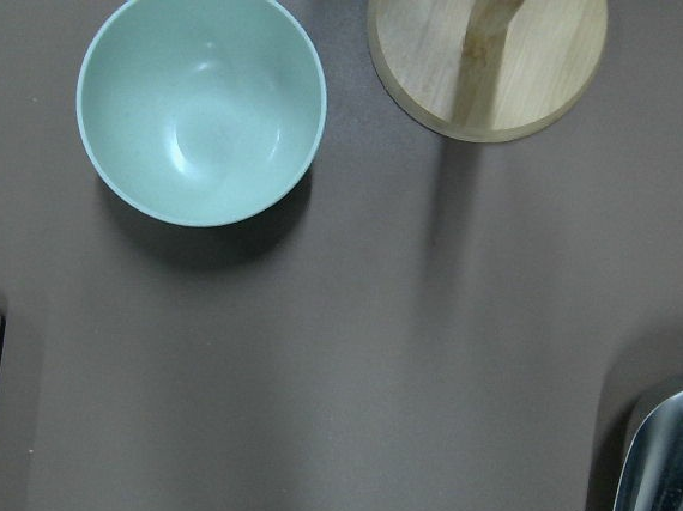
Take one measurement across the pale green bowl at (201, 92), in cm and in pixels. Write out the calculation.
Real size ≈ 13.3 cm
Edges: (77, 113), (325, 113)
Apparent size = 325 - 77 = 248 px
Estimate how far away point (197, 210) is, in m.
0.32
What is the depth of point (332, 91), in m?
0.35
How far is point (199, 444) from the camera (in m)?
0.35
